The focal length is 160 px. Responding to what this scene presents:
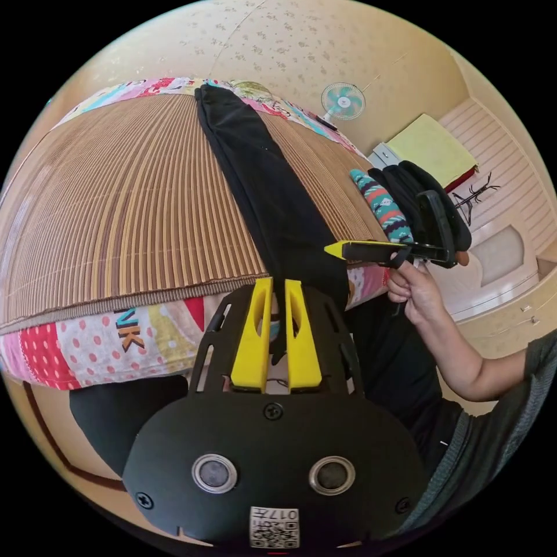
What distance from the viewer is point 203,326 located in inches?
7.91

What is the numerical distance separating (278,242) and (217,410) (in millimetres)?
250

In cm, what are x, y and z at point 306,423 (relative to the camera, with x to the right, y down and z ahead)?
(0.8, 4.6, 4.3)

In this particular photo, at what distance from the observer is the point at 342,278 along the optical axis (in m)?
0.313

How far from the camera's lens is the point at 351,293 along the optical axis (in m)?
0.390

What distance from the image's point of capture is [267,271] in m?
0.249

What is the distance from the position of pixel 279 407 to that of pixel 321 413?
0.015 meters

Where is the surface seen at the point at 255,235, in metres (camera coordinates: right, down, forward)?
(-0.043, -0.081, 0.259)

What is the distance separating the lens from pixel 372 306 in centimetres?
59.9

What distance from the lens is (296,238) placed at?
0.944 feet

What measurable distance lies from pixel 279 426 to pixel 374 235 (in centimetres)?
63.9

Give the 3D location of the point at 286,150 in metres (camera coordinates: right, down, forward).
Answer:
(0.018, -0.485, 0.473)

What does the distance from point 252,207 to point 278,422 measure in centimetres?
29.3

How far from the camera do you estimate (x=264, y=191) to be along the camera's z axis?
0.282 meters

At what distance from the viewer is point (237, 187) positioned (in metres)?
0.274

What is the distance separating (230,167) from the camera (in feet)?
0.930

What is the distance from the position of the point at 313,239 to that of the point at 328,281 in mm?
86
